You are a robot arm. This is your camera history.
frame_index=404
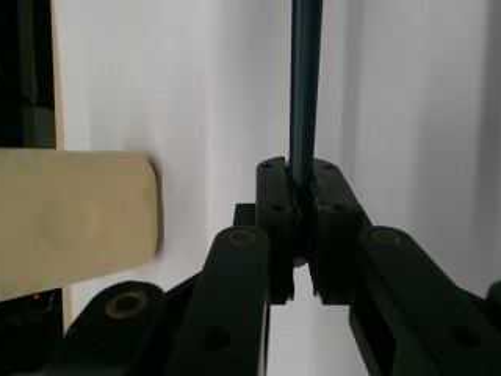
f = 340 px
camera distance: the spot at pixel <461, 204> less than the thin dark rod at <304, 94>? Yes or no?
no
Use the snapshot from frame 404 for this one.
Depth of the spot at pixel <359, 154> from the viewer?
0.141 metres
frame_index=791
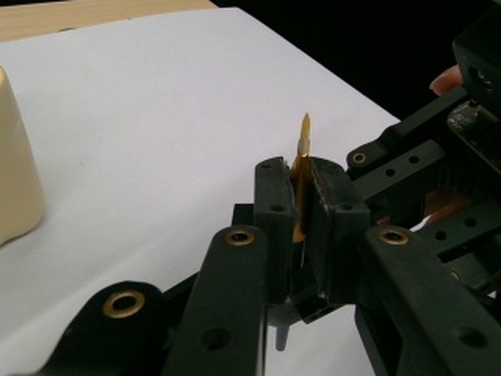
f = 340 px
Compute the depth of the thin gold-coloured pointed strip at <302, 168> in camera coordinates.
0.110 metres
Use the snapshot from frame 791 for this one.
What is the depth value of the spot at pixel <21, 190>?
0.195 metres
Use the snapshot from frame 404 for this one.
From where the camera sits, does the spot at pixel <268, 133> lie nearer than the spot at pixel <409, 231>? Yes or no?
no
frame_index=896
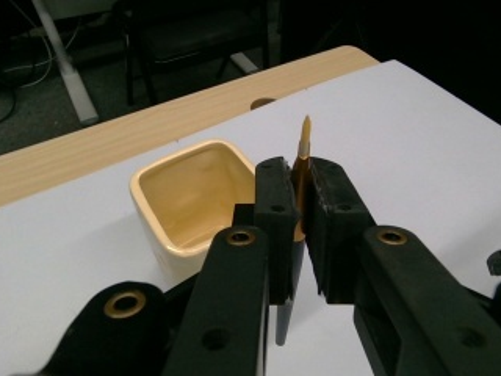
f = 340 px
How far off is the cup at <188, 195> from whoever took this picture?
0.290 metres
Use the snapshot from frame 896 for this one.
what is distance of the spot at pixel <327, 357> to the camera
0.267 metres
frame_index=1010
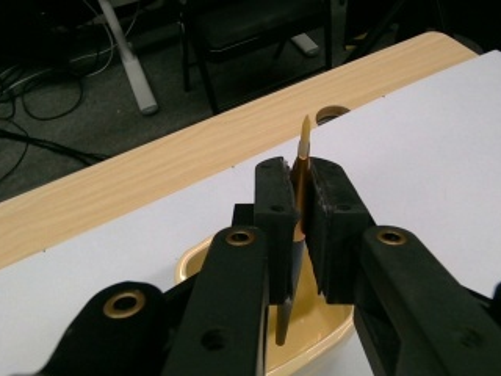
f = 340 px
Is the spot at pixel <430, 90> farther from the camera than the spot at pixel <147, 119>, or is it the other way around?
the spot at pixel <147, 119>
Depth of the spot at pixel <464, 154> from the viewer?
0.346 metres
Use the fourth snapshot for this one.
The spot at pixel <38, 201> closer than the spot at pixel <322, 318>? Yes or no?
no
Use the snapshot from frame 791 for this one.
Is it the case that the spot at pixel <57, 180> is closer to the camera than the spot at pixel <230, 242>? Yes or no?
no
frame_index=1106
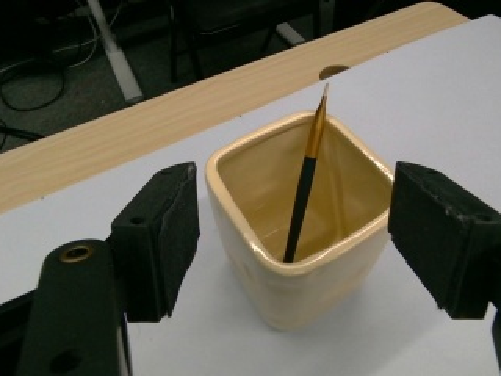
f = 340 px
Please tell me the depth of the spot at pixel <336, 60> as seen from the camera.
0.443 metres
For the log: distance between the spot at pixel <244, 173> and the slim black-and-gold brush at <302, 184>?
0.036 metres
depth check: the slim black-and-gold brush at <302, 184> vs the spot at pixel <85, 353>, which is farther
the slim black-and-gold brush at <302, 184>
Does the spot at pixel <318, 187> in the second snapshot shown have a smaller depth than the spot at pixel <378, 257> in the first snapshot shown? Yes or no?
no
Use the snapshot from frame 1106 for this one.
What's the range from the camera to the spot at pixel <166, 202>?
0.083 metres
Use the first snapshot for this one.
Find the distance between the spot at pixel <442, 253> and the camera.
0.120 metres
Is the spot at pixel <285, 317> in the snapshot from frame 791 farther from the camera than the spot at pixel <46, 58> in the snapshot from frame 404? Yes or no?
no
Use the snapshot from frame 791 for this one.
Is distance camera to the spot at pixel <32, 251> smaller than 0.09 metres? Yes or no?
no
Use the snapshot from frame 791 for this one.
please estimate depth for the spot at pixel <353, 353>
0.231 metres
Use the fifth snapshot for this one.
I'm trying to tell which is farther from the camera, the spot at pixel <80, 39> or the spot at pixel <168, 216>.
the spot at pixel <80, 39>
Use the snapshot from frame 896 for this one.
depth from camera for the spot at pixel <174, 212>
0.295 metres
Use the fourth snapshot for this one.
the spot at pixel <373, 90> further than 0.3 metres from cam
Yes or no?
yes
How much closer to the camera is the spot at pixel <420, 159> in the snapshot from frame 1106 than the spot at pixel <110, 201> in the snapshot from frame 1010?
0.077 metres
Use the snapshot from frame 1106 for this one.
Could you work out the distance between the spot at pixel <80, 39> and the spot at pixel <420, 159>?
1.788 metres
